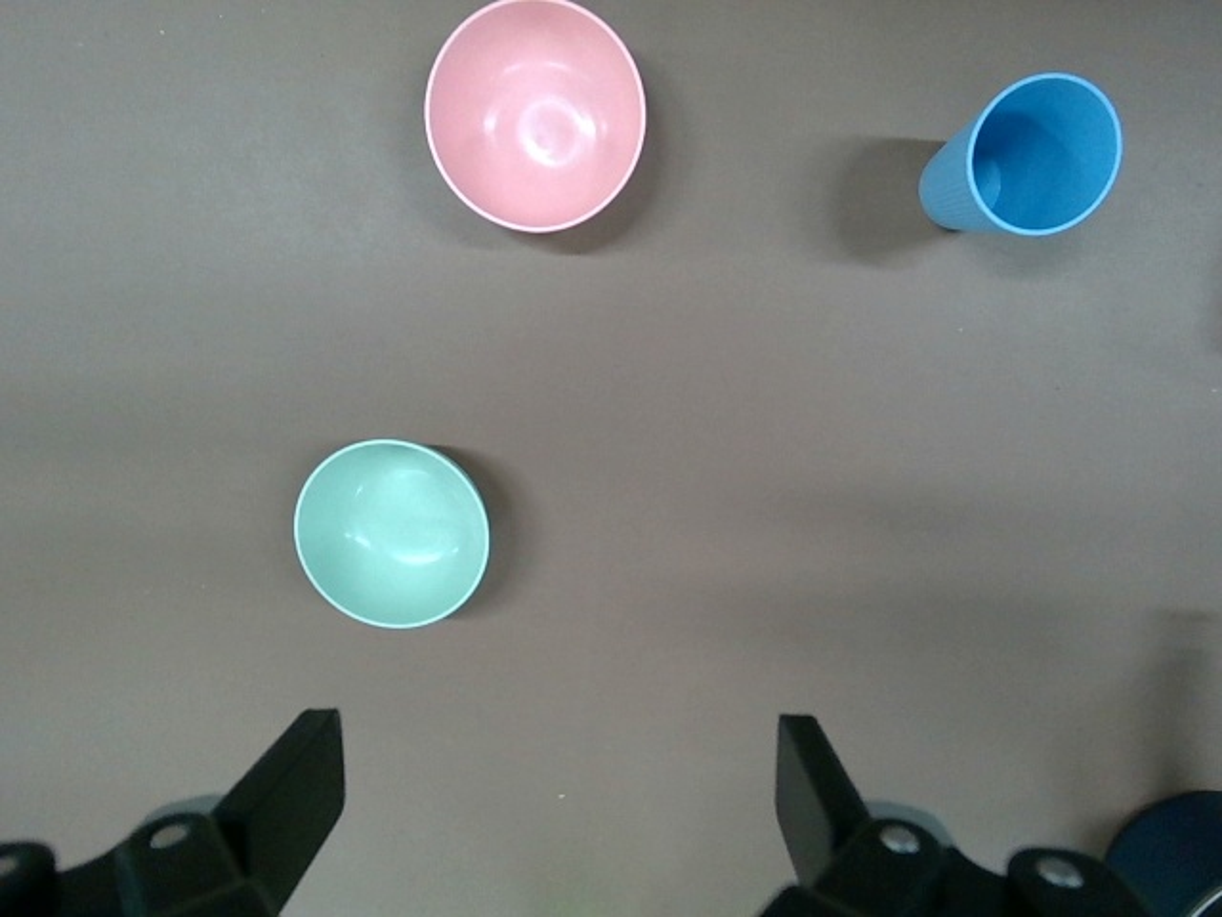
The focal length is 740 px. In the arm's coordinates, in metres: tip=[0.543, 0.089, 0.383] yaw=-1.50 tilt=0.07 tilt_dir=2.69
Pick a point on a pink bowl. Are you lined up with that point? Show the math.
Pink bowl: pixel (533, 115)
Where the gripper would land: (614, 450)
Gap right in the picture ≈ -0.050 m
Gap up in the picture ≈ 0.229 m
Picture right, in the arm's axes = (cos(yaw), sin(yaw)) = (cos(-1.50), sin(-1.50)) = (0.071, -0.997)
Picture up, in the arm's axes = (-sin(yaw), cos(yaw)) = (0.997, 0.071)
Move = gap right × picture right + gap up × picture up = -0.050 × (0.071, -0.997) + 0.229 × (0.997, 0.071) = (0.225, 0.066) m
Goal = tip + move = (0.543, 0.089) + (0.225, 0.066) = (0.768, 0.155) m
Distance to move = √(0.225² + 0.066²) = 0.234 m
Lined up (within 0.02 m)? 0.234 ≥ 0.02, so no
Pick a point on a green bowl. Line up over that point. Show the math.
Green bowl: pixel (392, 533)
Where the gripper would land: (614, 450)
Gap right in the picture ≈ -0.168 m
Gap up in the picture ≈ -0.061 m
Picture right, in the arm's axes = (cos(yaw), sin(yaw)) = (cos(-1.50), sin(-1.50)) = (0.071, -0.997)
Picture up, in the arm's axes = (-sin(yaw), cos(yaw)) = (0.997, 0.071)
Move = gap right × picture right + gap up × picture up = -0.168 × (0.071, -0.997) + (-0.061) × (0.997, 0.071) = (-0.073, 0.163) m
Goal = tip + move = (0.543, 0.089) + (-0.073, 0.163) = (0.470, 0.252) m
Distance to move = √((-0.073)² + 0.163²) = 0.179 m
Lined up before moving (within 0.02 m)? 0.179 ≥ 0.02, so no
